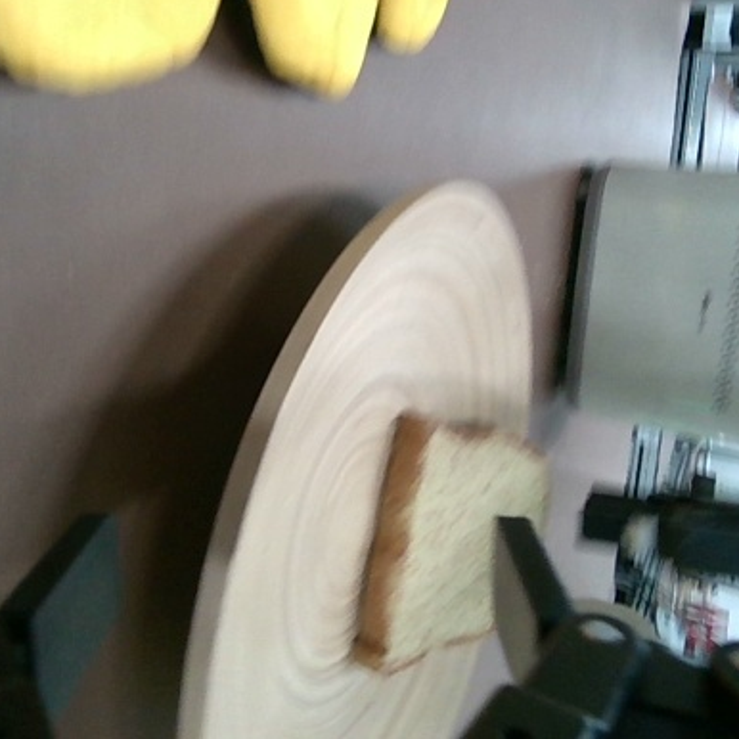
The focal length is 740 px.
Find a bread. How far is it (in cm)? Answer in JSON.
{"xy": [456, 475], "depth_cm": 36.7}
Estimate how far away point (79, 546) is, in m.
0.138
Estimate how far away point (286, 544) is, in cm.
27.9
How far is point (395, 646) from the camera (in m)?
0.342
